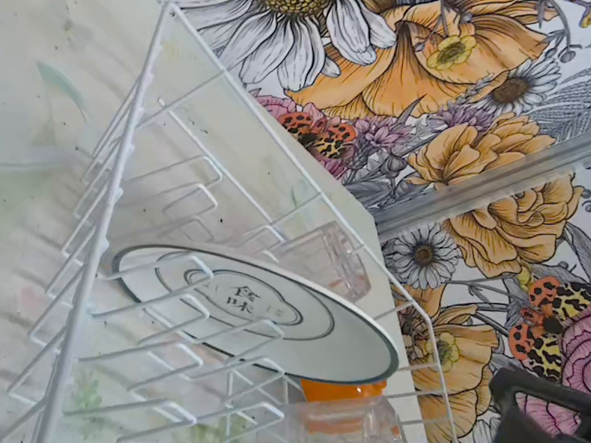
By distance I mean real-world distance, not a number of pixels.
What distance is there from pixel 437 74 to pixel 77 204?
55.6cm

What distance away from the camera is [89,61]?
0.394 m

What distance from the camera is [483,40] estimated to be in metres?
0.683

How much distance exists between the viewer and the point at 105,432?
0.308 metres

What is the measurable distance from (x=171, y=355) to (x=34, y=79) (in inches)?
8.30

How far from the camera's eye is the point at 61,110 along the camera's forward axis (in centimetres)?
35.0

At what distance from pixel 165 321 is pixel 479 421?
2.201 ft

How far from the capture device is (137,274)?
1.084 ft

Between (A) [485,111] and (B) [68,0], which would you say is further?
(A) [485,111]

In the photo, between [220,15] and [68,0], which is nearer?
[68,0]

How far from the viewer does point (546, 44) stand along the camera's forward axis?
71.0 centimetres

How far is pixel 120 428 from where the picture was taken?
31.9cm

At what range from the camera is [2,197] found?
0.940ft

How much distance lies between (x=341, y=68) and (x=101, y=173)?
0.418 metres

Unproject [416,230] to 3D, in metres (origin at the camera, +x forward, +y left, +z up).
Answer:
(1.038, -0.232, -0.009)

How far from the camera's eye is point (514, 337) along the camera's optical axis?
896 millimetres

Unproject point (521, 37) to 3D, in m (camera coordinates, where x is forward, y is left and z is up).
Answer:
(0.691, -0.302, 0.236)

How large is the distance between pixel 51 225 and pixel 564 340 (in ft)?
2.646

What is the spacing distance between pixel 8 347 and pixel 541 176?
90.9 centimetres

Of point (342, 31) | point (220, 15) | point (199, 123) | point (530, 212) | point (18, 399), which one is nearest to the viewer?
point (18, 399)

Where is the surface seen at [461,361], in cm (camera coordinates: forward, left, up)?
(92.6, -27.5, -21.5)

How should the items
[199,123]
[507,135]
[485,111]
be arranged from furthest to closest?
[507,135], [485,111], [199,123]

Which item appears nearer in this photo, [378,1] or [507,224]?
[378,1]
